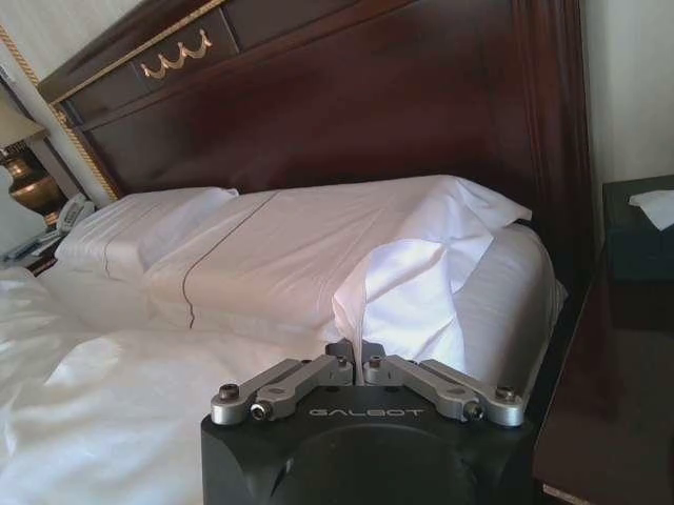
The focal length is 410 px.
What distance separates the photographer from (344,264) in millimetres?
637

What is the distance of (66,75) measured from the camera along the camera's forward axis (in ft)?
4.88

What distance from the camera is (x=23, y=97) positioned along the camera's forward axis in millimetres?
2017

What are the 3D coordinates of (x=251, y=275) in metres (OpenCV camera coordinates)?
(-0.142, 0.034, 0.727)

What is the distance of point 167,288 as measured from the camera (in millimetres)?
876

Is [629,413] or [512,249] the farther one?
[512,249]

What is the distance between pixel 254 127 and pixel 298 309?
0.65 m

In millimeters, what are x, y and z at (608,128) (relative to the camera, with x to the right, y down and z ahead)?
(470, -217, 697)

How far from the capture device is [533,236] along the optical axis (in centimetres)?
71.4

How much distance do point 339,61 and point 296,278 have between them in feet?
1.54

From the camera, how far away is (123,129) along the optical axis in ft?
5.03

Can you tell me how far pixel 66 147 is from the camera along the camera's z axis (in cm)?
209.4

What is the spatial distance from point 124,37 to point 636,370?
1382 millimetres

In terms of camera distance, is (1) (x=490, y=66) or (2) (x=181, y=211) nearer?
(1) (x=490, y=66)

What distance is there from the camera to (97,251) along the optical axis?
130.9cm

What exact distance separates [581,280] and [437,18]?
0.53 m

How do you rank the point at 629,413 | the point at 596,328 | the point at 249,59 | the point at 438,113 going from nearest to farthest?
the point at 629,413 → the point at 596,328 → the point at 438,113 → the point at 249,59

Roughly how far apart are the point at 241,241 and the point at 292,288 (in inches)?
9.80

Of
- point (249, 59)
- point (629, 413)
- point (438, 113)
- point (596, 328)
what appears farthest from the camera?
point (249, 59)

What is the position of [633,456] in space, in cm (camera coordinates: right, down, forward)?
(25.9, 17.2, 35.2)

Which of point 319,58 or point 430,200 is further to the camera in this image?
point 319,58

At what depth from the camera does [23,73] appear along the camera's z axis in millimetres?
1832

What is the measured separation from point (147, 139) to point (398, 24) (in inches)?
42.43
